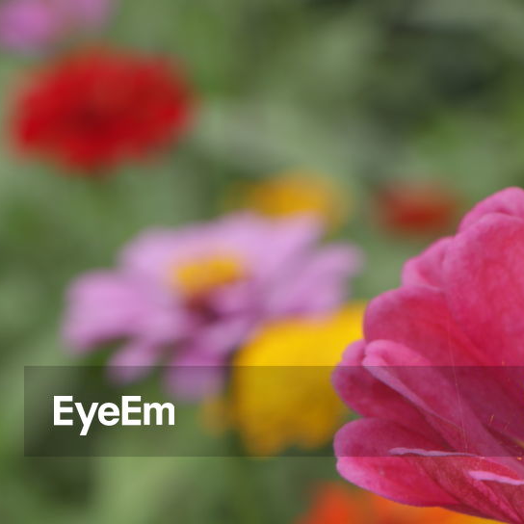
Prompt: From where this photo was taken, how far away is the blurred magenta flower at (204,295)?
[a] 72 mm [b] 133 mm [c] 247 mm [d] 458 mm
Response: [d]

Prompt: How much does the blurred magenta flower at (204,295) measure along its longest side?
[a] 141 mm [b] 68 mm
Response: [b]

